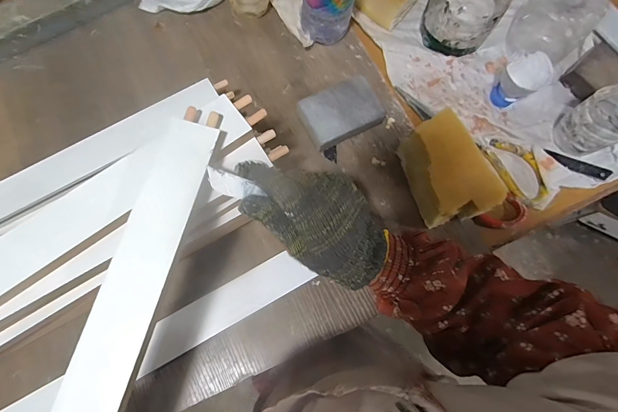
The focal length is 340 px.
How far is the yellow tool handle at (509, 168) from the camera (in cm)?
45.5
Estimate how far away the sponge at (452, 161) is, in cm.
42.4
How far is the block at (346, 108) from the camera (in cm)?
45.9
